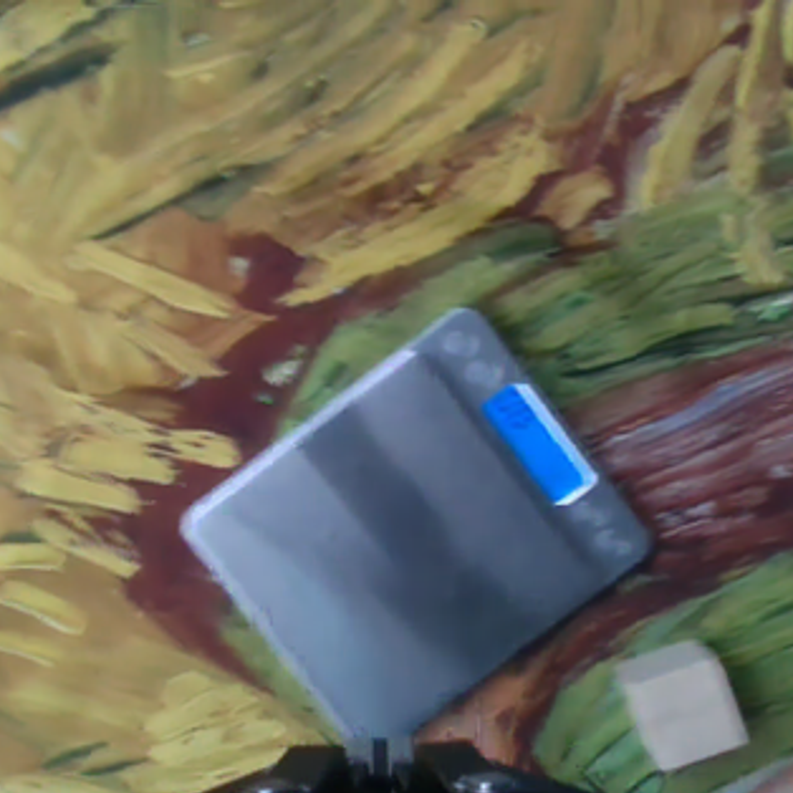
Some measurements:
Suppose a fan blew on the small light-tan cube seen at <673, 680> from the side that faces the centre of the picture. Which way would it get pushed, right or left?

Right

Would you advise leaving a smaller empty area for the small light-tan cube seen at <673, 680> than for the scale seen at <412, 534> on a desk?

Yes

